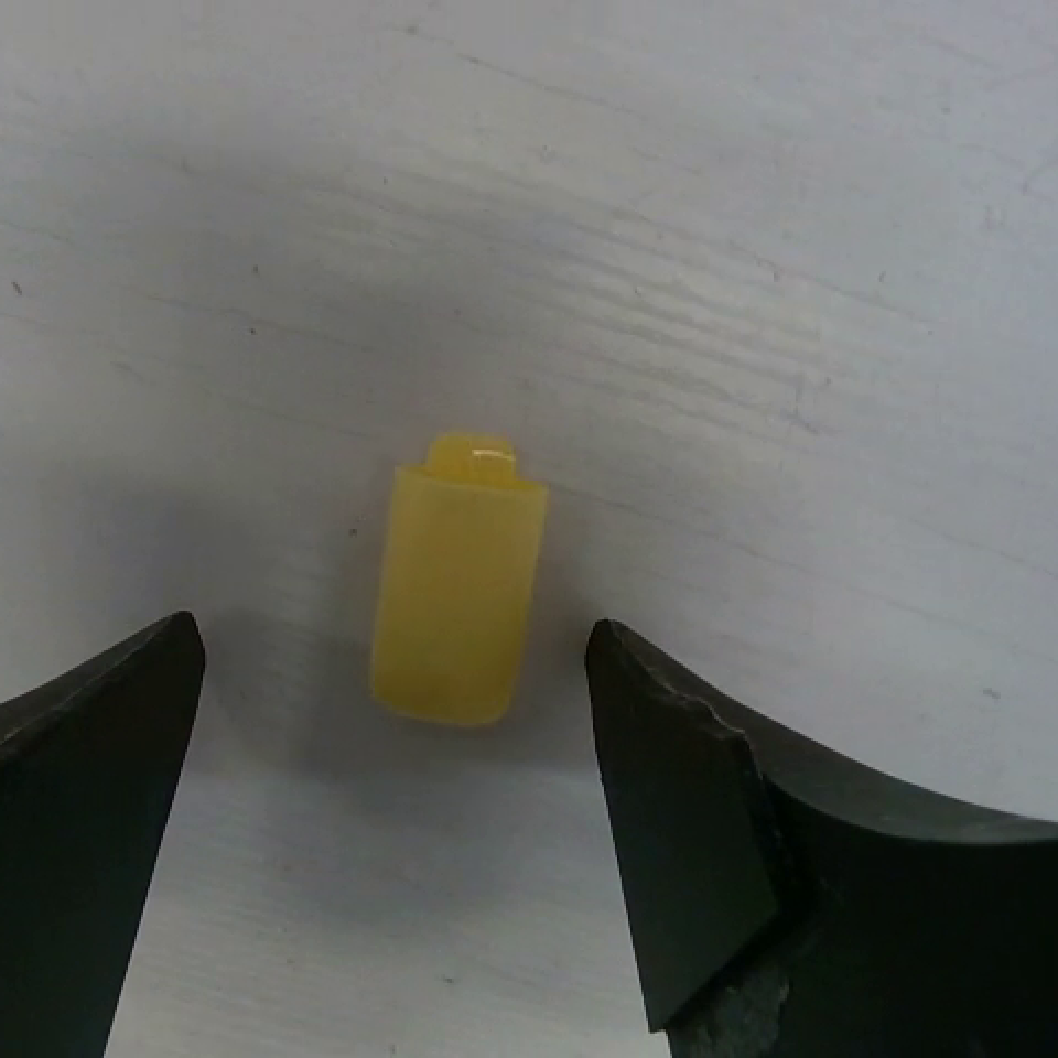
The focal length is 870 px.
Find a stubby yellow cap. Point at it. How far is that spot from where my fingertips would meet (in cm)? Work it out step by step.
Where the fingertips would meet: pixel (391, 638), depth: about 14.9 cm
Stubby yellow cap: pixel (463, 519), depth: about 12.9 cm
Ahead = object depth - fingertip depth = 12.9 - 14.9 = -2.0 cm
Right of the fingertips: about 1.2 cm
Down from the fingertips: about -2.0 cm
Distance = sqrt(ahead^2 + right^2 + down^2) = sqrt((-2.0)^2 + 1.2^2 + (-2.0)^2) = 3.1 cm
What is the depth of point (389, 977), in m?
0.17
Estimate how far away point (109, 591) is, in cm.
15.1
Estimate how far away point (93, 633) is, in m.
0.15
